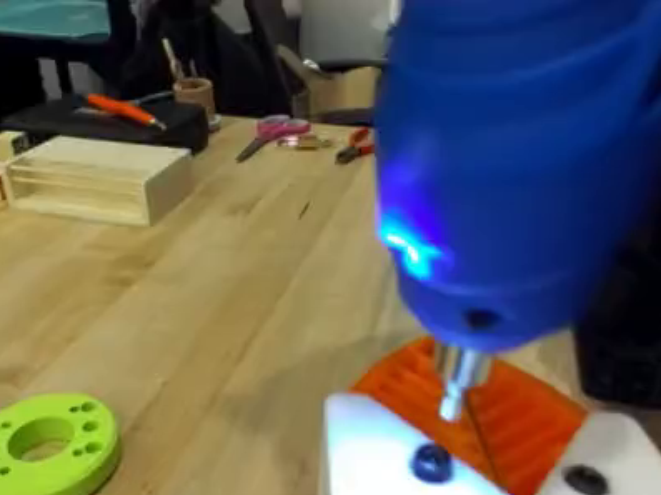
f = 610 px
<question>What's the physical length of the wooden block near x=110, y=182 in metres? A rough figure will do. Return JSON.</question>
<answer>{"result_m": 0.21}</answer>
<question>From where this photo was taken, how far away is the wooden block near x=110, y=182 in metres? A rough figure will do. Return JSON.</question>
<answer>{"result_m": 0.65}</answer>
